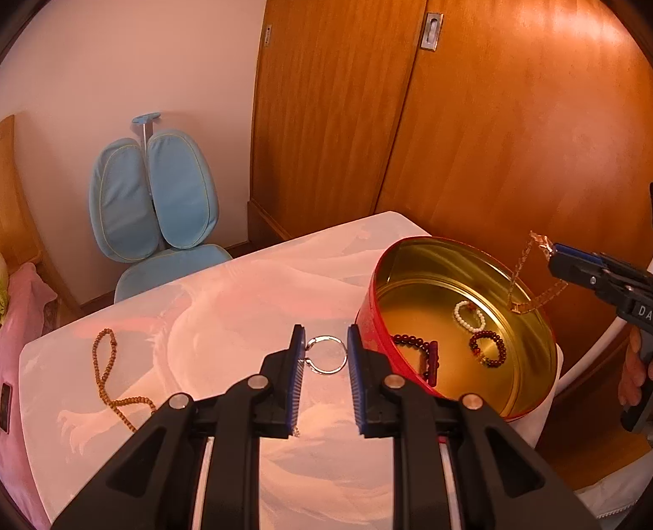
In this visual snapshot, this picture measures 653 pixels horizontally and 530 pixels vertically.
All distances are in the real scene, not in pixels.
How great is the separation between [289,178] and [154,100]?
0.650 meters

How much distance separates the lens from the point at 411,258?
36.4cm

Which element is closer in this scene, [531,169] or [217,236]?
[531,169]

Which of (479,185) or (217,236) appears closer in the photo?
(479,185)

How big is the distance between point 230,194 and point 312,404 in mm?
1173

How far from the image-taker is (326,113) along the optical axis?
66.3 centimetres

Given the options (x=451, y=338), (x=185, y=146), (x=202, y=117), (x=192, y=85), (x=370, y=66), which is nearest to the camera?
(x=451, y=338)

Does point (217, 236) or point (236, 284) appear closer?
point (236, 284)

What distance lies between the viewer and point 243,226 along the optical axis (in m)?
1.370

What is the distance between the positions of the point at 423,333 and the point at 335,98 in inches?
25.33

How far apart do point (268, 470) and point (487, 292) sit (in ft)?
1.287

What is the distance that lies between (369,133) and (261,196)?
2.362 ft

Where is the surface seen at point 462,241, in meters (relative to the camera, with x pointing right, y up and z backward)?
(0.304, 0.054, -0.519)

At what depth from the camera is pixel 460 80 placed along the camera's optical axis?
372mm

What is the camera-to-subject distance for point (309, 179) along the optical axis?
837 mm

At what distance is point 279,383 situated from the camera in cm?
8.0

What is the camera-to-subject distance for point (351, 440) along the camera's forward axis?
206 mm

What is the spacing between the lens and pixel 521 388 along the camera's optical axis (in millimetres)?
245

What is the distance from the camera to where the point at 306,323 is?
0.306 m

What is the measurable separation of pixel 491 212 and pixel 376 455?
478 millimetres

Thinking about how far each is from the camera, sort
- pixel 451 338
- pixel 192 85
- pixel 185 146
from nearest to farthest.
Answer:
1. pixel 451 338
2. pixel 185 146
3. pixel 192 85

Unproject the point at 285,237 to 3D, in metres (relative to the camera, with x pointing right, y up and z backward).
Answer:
(-0.169, 0.116, -1.064)

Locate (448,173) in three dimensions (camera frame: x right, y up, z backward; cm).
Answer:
(26.5, 19.9, -48.9)
